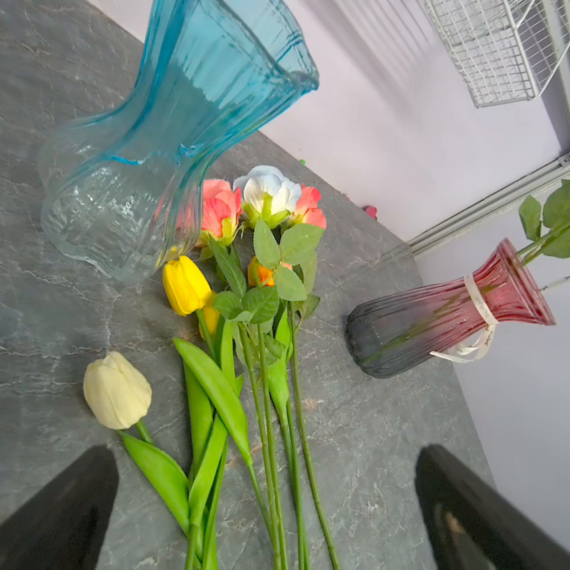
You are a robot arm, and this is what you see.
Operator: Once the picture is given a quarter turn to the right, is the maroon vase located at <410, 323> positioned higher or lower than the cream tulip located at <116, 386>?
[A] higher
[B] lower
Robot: B
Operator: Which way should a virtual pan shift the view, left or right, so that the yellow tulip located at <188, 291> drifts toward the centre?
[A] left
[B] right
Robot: A
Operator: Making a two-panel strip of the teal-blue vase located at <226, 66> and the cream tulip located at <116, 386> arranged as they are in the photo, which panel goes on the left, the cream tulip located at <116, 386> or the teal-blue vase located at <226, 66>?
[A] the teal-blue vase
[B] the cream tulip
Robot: B
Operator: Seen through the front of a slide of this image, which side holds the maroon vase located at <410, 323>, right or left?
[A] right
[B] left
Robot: A
